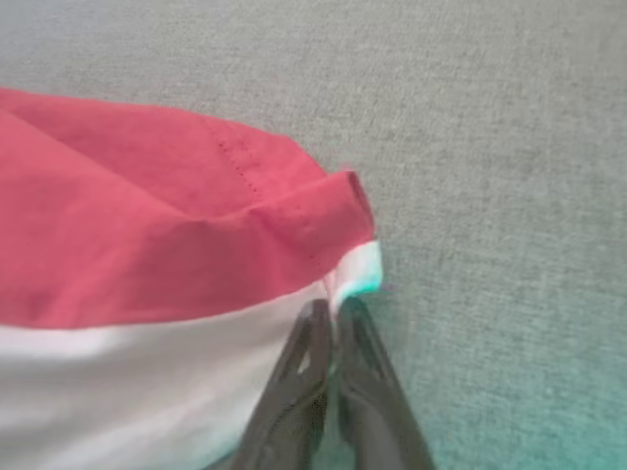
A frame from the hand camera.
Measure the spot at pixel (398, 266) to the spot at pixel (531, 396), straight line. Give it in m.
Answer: 0.038 metres
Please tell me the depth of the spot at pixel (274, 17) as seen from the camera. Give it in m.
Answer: 0.193 metres
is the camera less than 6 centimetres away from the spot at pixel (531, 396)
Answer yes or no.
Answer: no
